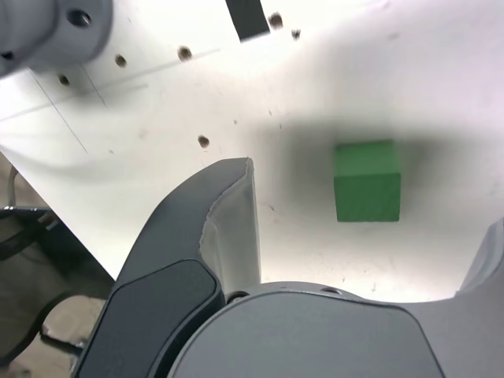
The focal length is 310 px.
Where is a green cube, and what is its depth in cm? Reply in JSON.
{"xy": [367, 180], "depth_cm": 18.0}
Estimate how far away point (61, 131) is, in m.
0.274
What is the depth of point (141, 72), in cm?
22.1
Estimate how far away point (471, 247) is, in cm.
25.0
